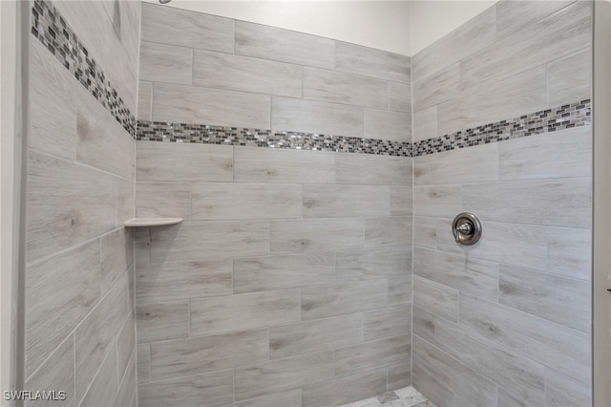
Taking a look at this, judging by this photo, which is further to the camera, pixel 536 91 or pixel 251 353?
pixel 251 353

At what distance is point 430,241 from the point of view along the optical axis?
64.3 inches

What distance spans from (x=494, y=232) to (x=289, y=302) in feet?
3.43

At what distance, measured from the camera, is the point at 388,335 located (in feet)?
5.57

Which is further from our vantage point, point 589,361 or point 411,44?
point 411,44

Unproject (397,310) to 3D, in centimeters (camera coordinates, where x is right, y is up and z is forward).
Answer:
(57, -65, 172)

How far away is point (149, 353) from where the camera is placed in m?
1.29

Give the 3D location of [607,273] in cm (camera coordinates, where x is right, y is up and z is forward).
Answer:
(103, -24, 95)

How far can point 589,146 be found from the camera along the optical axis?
0.97 metres

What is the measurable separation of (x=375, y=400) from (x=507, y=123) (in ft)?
5.33

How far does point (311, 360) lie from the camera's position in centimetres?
153

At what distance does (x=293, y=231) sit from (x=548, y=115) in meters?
1.19

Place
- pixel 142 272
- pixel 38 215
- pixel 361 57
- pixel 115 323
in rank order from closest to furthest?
1. pixel 38 215
2. pixel 115 323
3. pixel 142 272
4. pixel 361 57

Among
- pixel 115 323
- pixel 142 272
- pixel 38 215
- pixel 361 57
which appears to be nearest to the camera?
pixel 38 215

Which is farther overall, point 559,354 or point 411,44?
point 411,44

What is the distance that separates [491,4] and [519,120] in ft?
1.93

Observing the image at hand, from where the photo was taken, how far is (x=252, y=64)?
1418 mm

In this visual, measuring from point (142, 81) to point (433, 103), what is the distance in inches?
59.3

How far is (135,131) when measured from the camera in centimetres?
124

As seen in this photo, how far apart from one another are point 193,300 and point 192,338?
19 centimetres

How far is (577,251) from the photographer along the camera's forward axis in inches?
39.4

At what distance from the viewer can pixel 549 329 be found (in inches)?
42.6

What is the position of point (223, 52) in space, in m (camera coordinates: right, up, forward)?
(-0.40, 0.74, 1.37)
